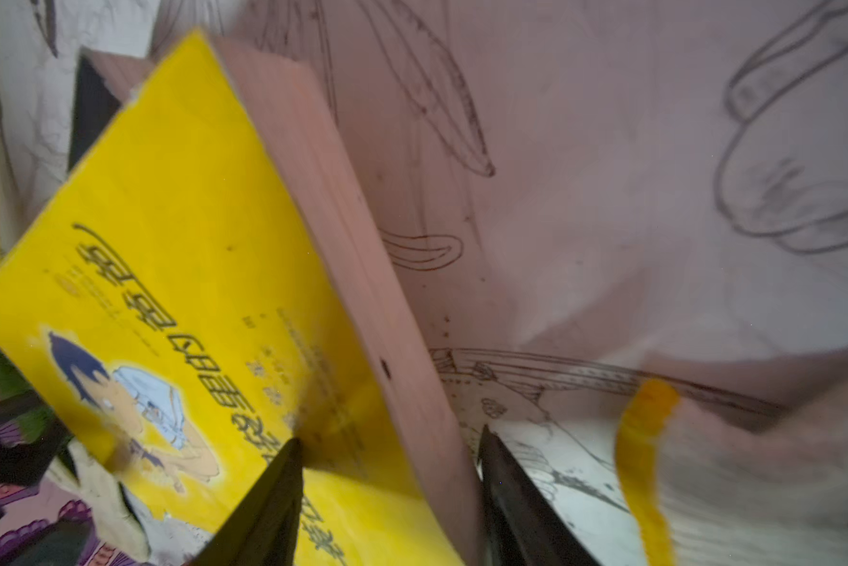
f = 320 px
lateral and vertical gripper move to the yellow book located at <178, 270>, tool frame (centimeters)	5 to the left, 5 up
